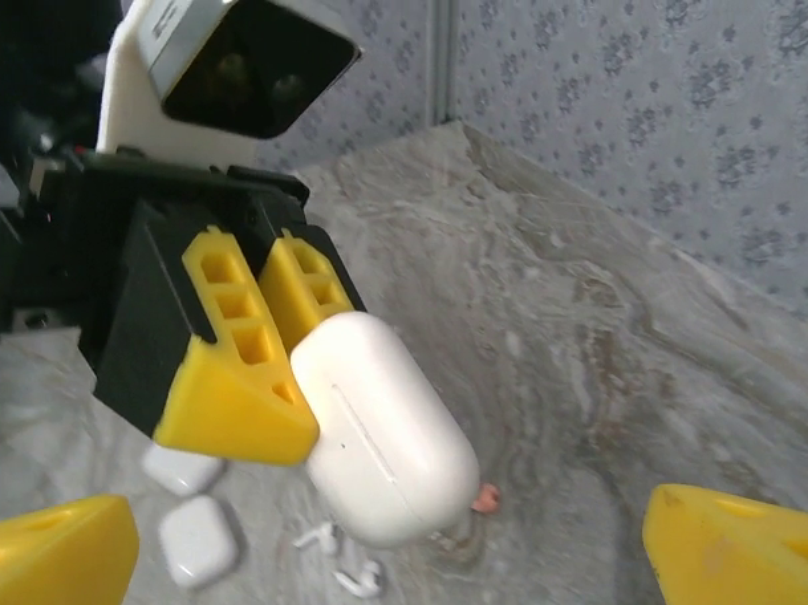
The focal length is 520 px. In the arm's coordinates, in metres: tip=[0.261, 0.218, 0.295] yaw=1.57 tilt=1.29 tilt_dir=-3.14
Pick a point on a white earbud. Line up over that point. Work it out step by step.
White earbud: at (366, 587)
Spot straight below the gripper: below the picture
Error right in the picture ≈ -0.019 m
Error up in the picture ≈ 0.087 m
Picture right, in the arm's axes = (cos(yaw), sin(yaw)) = (cos(1.57), sin(1.57)) = (0.001, 1.000)
Picture up, in the arm's axes = (-sin(yaw), cos(yaw)) = (-1.000, 0.001)
Move = error right × picture right + error up × picture up = -0.019 × (0.001, 1.000) + 0.087 × (-1.000, 0.001) = (-0.087, -0.019) m
Target = tip + move = (0.261, 0.218) + (-0.087, -0.019) = (0.174, 0.199) m
Distance to move = √((-0.087)² + (-0.019)²) = 0.089 m
Lined up before the move (within 0.02 m)? 0.089 ≥ 0.02, so no
